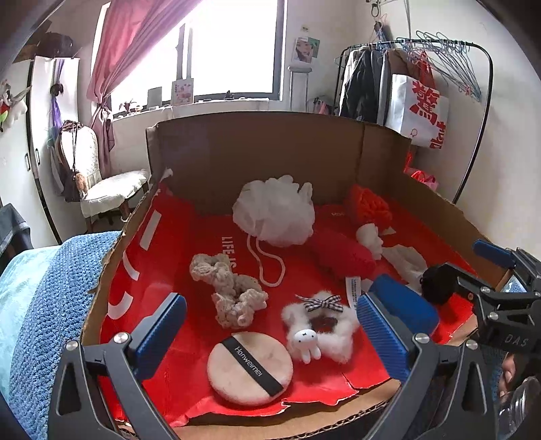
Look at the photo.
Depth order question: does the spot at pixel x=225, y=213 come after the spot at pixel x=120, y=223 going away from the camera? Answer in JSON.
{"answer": false}

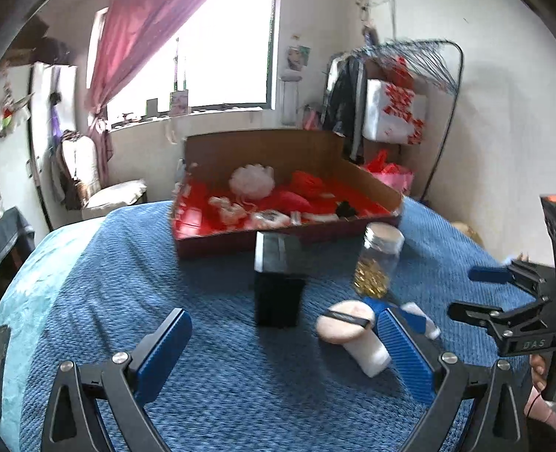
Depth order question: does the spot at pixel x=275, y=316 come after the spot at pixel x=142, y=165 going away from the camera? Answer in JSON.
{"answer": false}

